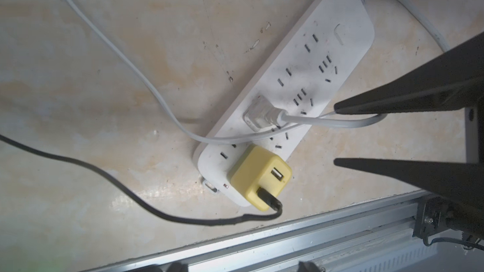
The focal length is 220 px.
Question: relative position of the white power strip @ [304, 71] wrt fingertips in gripper coords
A) left by 7.3 centimetres, up by 4.1 centimetres, forward by 16.6 centimetres B) right by 7.3 centimetres, up by 4.1 centimetres, forward by 16.6 centimetres C) left by 7.3 centimetres, down by 4.1 centimetres, forward by 16.6 centimetres D) right by 7.3 centimetres, down by 4.1 centimetres, forward by 16.6 centimetres
Answer: B

Question: In this image, how far are the gripper's fingertips from the yellow adapter @ [260, 171]?
A) 8.9 centimetres B) 18.9 centimetres
Answer: A

